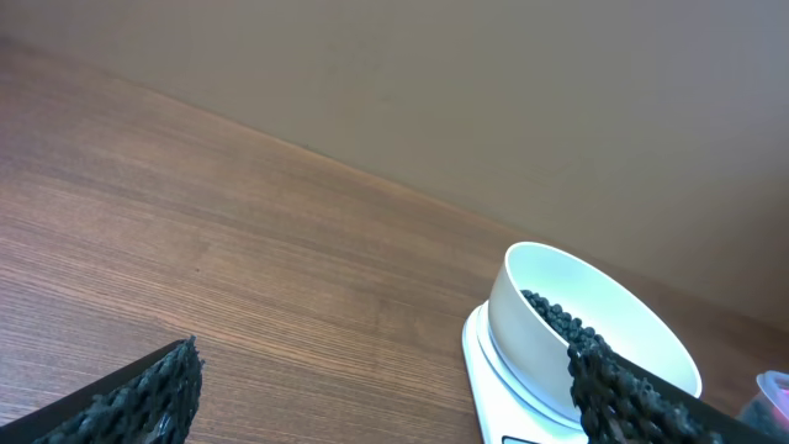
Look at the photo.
**Question:** How much should the hand move in the plane perpendicular to the gripper's axis to point right at the white scale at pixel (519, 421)?
**Answer:** The planar move that aligns the end effector with the white scale is 9.2 cm to the right and 18.9 cm down.

**Question:** Please estimate the fingertips' distance from the bowl at pixel (544, 270).
**Answer:** Straight-line range from the fingertips to the bowl at pixel (544, 270): 33.0 cm.

**Question:** Along the gripper's pointing direction, would the white scale lie beyond a 8 cm advance?
**Answer:** Yes.

